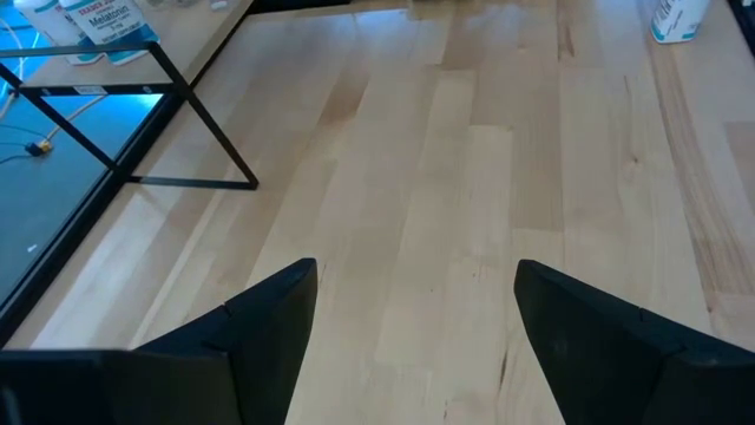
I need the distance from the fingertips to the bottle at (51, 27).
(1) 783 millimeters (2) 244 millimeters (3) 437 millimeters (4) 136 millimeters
3

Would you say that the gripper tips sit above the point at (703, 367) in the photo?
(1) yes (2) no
1

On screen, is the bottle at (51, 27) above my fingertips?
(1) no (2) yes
2

